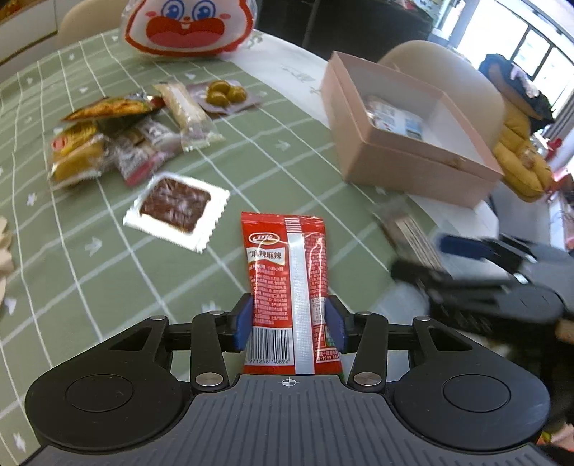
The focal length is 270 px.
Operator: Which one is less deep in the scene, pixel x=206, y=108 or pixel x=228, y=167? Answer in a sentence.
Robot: The nearer one is pixel x=228, y=167.
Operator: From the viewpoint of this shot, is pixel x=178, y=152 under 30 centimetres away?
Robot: yep
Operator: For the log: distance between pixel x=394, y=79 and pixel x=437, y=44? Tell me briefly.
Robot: Roughly 42.6 centimetres.
